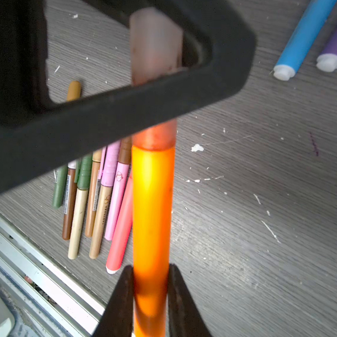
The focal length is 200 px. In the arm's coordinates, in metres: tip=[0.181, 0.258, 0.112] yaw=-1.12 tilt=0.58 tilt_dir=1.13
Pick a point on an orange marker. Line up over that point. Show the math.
Orange marker: at (152, 203)
Where the gripper would land: (150, 274)
Error right in the image ≈ 0.008 m
Error up in the image ≈ 0.036 m
Image right, in the arm's axes = (cos(yaw), sin(yaw)) = (cos(-1.12), sin(-1.12)) = (0.436, -0.900)
Image up, in the arm's axes = (-sin(yaw), cos(yaw)) = (0.900, 0.436)
Move = error right * image right + error up * image up = 0.008 * (0.436, -0.900) + 0.036 * (0.900, 0.436) = (0.036, 0.008) m
New position = tip + move = (0.181, 0.258) + (0.036, 0.008) = (0.217, 0.266) m
Distance to move = sqrt(0.036^2 + 0.008^2) = 0.037 m
Lined up to begin with (within 0.02 m)? 0.037 >= 0.02, so no
